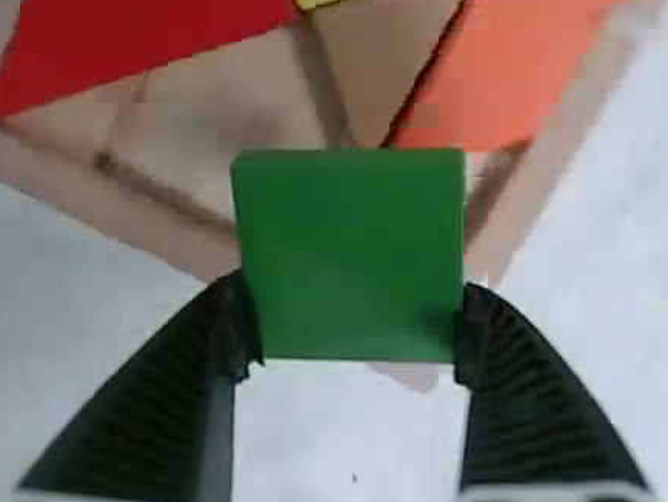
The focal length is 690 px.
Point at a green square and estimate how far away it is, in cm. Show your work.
Position in the image: (348, 233)
Edges: (242, 256), (462, 256)
Size in the image = 462 - 242 = 220 px
Real size: about 3.6 cm
Depth = focal length * real size / size in the image = 690 * 3.6 / 220 = 11.3 cm
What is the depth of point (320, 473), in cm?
17.3
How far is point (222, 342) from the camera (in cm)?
10.6
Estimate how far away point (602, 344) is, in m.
0.16
